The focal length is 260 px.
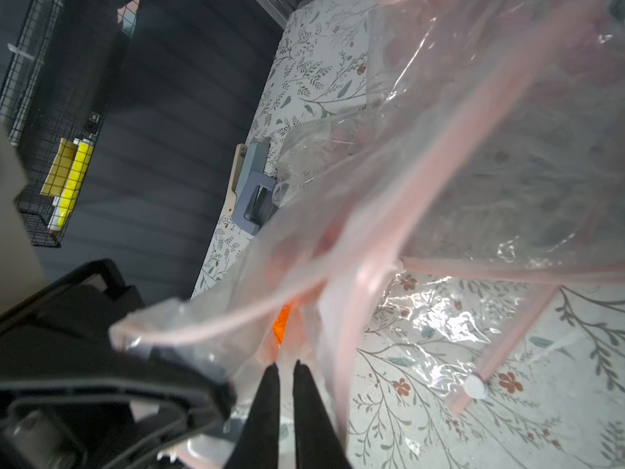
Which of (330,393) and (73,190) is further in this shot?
(73,190)

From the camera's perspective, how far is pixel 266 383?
0.267 ft

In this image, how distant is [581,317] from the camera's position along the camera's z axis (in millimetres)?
207

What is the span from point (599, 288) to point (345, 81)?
374 mm

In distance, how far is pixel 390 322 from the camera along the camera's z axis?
293 mm

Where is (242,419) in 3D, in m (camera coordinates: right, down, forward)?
(-0.035, 0.086, 0.129)

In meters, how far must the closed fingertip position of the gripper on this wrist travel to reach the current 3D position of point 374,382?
0.229

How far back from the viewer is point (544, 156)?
0.240 m

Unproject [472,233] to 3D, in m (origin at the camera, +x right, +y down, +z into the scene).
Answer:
(0.149, -0.001, 0.262)

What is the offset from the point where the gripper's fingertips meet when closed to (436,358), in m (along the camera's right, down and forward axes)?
(0.122, 0.058, 0.162)

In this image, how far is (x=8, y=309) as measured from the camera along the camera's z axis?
88 millimetres

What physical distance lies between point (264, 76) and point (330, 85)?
271mm

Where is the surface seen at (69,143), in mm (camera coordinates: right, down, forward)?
(-324, -113, 320)

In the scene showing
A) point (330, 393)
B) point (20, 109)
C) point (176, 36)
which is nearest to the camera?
point (330, 393)

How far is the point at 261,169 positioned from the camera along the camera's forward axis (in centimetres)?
51.9

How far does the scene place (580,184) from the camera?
0.732ft

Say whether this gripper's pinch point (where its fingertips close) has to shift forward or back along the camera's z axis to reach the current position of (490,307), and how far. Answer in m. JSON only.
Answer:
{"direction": "forward", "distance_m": 0.145}

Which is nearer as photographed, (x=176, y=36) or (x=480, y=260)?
(x=480, y=260)

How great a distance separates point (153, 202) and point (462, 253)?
563mm

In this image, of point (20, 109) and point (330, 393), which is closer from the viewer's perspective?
point (330, 393)

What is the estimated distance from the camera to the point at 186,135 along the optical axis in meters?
0.550

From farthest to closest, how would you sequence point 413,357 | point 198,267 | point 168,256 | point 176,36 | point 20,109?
point 198,267 > point 168,256 > point 176,36 > point 20,109 > point 413,357

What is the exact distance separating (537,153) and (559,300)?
0.115 meters

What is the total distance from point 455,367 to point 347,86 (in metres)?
0.376

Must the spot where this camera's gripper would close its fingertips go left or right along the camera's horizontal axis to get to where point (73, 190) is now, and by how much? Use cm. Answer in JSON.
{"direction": "left", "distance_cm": 32.5}

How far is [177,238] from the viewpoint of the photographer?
0.592 meters

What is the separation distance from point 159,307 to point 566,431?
0.272 meters
